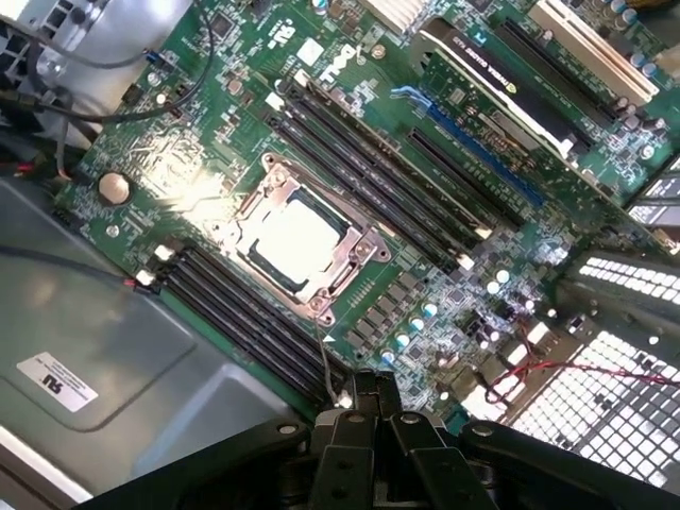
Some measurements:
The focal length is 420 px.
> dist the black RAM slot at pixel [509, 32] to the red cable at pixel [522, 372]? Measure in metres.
About 0.203 m.
